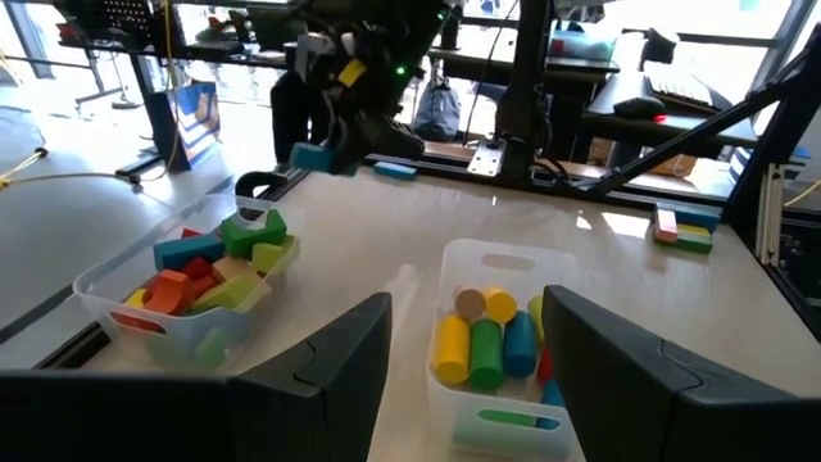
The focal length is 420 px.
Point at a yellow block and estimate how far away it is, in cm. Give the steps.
Position in the image: (452, 354)
Opposite edges: (435, 349), (468, 349)
Apparent span = 468 - 435 = 33 px
True span ~ 3.0 cm
Distance from the camera = focal length * true span / apparent span = 420 * 3.0 / 33 = 38.2 cm
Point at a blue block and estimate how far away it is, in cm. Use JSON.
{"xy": [175, 252], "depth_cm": 41.2}
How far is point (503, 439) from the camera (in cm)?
31.8
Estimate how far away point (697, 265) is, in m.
0.57
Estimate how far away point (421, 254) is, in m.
0.56
